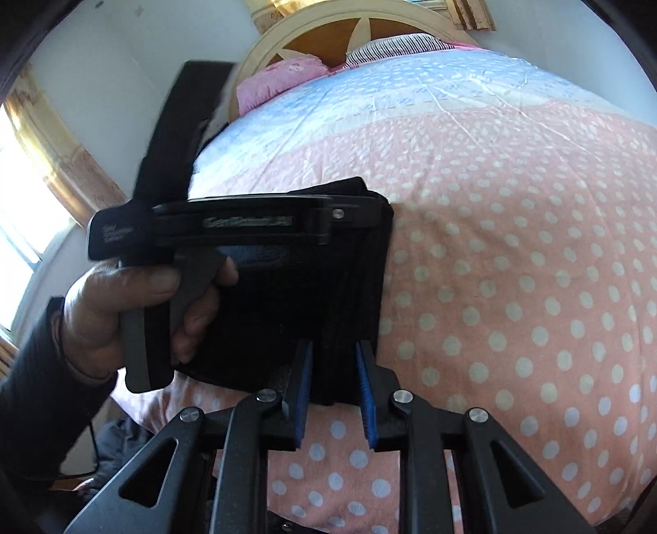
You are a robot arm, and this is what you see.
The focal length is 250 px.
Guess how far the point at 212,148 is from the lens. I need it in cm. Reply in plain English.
It's about 91.2 centimeters away.

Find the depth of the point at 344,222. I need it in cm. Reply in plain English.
13.8 centimeters from the camera.

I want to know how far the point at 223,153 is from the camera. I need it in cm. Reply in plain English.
Its depth is about 67.0 centimeters.

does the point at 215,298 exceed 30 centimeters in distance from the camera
No.

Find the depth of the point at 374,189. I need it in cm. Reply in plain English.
Depth: 21.1 centimeters.

